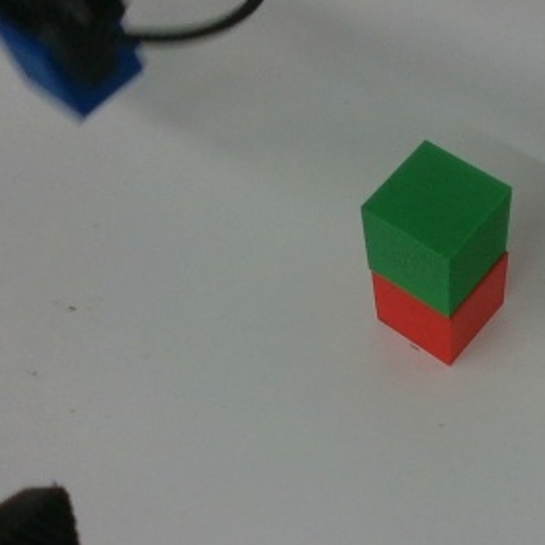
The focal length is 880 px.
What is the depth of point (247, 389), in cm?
46.4
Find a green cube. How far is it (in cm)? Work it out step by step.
Location: (436, 211)
Edges: (398, 284), (472, 167)
Span in the image = √((472 − 398)² + (284 − 167)²) = 138 px
True span ≈ 6.6 cm
Distance from the camera = focal length × true span ÷ span in the image = 880 × 6.6 ÷ 138 = 42.1 cm
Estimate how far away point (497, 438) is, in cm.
44.4
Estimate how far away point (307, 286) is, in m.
0.49
